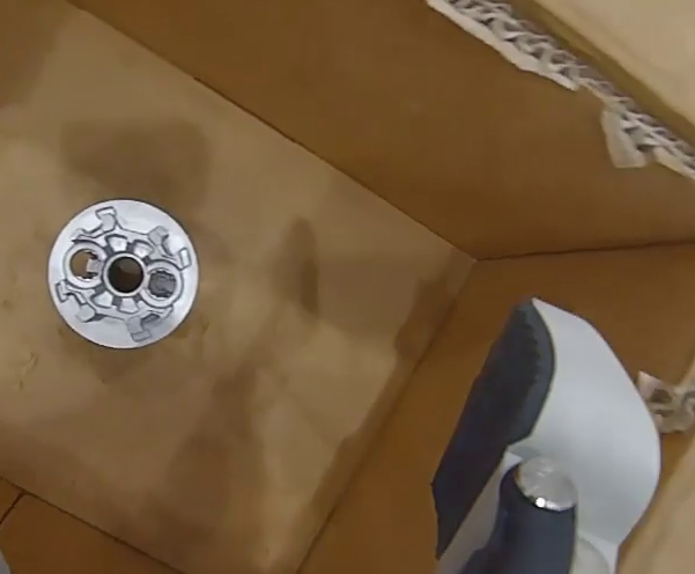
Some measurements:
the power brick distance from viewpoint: no power brick visible
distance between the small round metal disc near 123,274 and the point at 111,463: 0.094m
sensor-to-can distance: can not found
